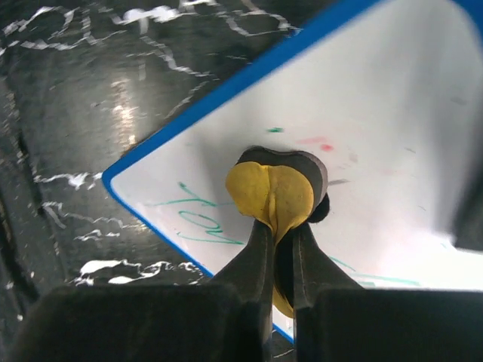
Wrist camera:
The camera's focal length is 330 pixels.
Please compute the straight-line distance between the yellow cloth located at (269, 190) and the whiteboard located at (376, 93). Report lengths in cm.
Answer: 4.9 centimeters.
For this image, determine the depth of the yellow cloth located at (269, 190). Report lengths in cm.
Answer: 11.8 centimeters.
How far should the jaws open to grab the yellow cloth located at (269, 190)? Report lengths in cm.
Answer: 3.2 centimeters.
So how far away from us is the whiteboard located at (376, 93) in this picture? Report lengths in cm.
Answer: 9.7 centimeters.
